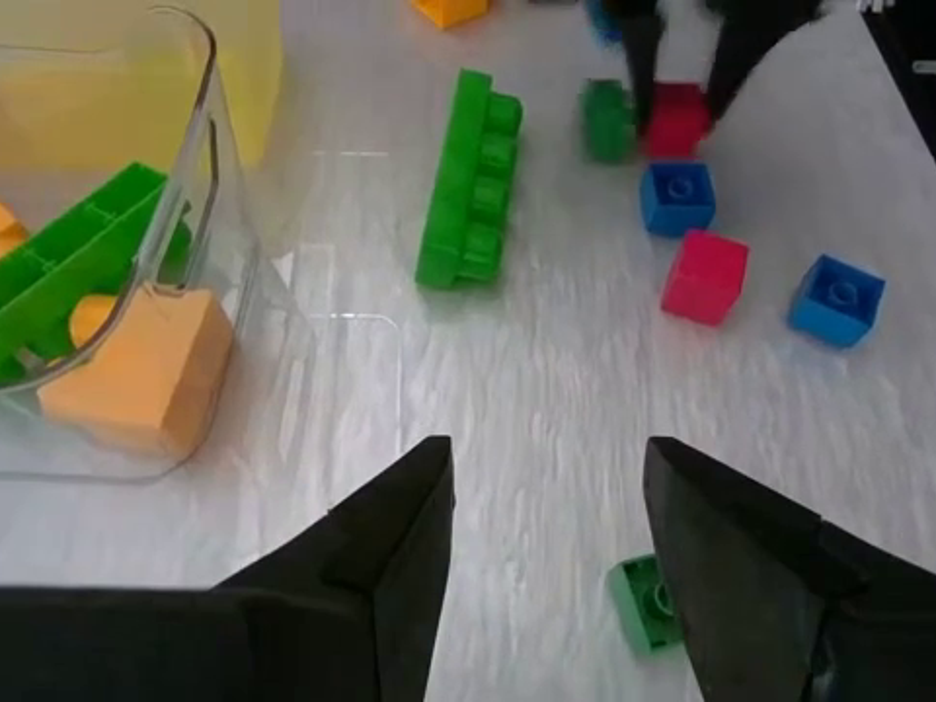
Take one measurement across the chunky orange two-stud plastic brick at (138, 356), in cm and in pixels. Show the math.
Actual span ≈ 6.6 cm
Endpoints: (113, 444), (157, 290)
Span in the image = √((157 − 113)² + (444 − 290)²) = 160 px
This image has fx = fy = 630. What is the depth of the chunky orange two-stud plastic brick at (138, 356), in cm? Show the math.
Depth = focal length × actual span / span in the image = 630 × 6.6 / 160 = 26.0 cm
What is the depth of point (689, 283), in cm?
29.4
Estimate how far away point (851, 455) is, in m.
0.283
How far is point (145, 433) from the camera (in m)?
0.248
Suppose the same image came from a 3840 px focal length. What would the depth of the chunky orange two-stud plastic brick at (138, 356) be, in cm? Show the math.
Depth = focal length × actual span / span in the image = 3840 × 6.6 / 160 = 158.4 cm
